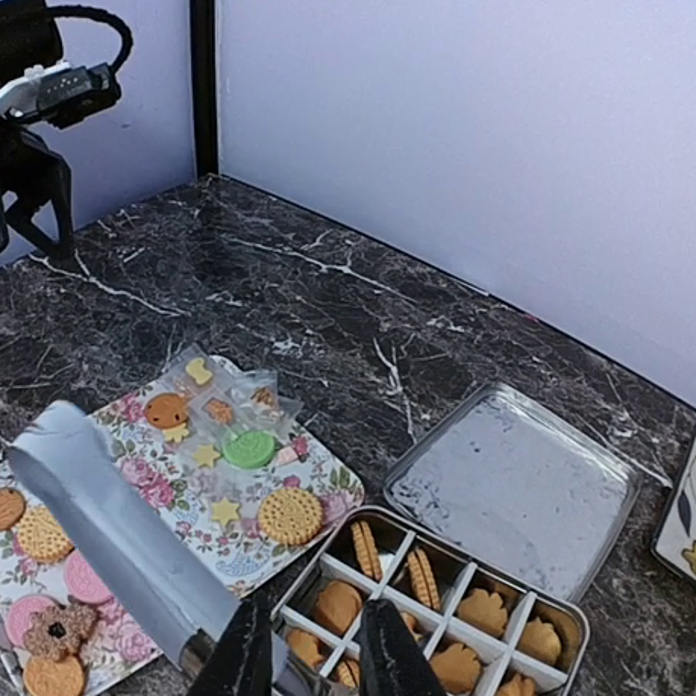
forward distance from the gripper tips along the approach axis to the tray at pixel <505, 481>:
27.0 cm
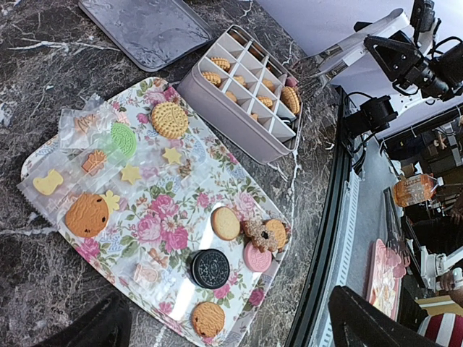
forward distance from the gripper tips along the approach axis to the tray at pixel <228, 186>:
22.8 cm
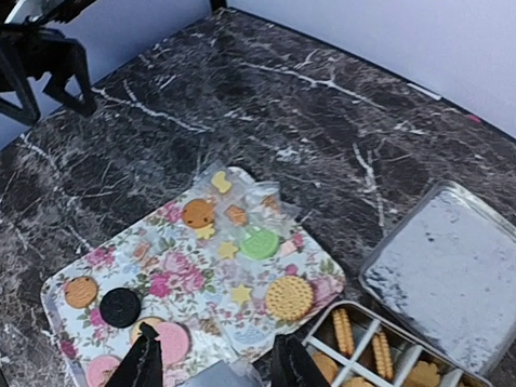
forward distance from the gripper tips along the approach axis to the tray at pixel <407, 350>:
10.7 cm
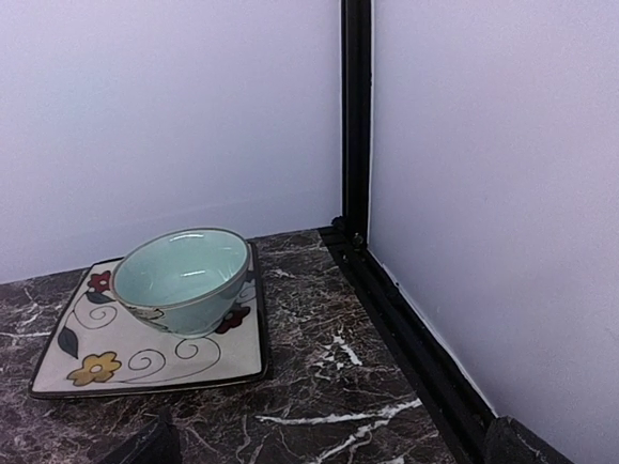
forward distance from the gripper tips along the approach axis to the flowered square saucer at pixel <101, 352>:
14.6 cm
